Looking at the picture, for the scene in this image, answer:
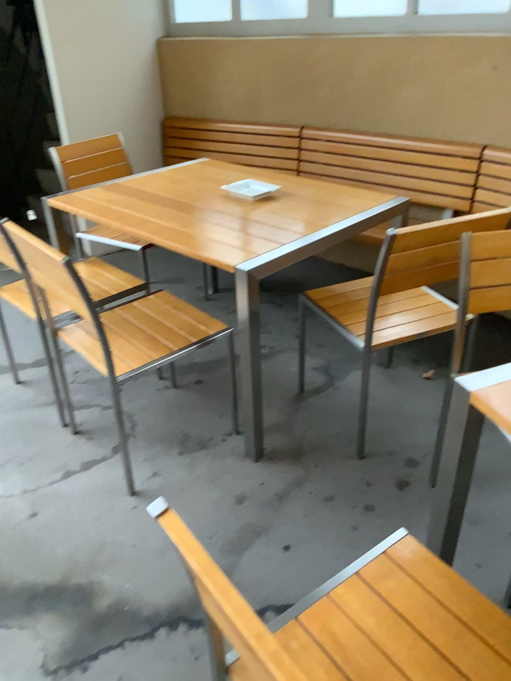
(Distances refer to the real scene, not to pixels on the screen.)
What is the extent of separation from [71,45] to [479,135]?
2250mm

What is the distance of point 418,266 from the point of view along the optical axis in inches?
66.1

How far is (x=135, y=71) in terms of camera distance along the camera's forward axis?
3525mm

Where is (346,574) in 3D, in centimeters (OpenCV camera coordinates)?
(18, 47, 109)

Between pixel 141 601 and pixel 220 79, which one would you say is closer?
pixel 141 601

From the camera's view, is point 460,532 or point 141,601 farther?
point 460,532

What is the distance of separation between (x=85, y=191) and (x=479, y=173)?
5.93 ft

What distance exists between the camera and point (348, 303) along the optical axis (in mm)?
2133

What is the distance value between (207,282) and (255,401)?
1.43 metres

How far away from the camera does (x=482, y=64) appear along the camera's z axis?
2561 millimetres

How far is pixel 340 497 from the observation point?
1.83 metres

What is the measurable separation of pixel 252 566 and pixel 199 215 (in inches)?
46.9

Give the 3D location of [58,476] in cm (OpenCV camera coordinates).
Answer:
(-68, 49, 195)

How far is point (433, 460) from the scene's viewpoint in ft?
6.32

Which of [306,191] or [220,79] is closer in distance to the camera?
[306,191]

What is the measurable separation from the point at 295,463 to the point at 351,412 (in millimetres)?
388

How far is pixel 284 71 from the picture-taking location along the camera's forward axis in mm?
3266

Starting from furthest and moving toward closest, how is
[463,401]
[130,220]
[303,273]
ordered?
1. [303,273]
2. [130,220]
3. [463,401]

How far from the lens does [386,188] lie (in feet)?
9.73

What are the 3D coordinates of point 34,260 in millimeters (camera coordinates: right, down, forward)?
(-687, -227, 1767)

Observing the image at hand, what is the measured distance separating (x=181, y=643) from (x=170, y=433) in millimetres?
823

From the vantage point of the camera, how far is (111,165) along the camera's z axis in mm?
2855

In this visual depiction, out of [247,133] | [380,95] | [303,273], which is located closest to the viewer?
[380,95]
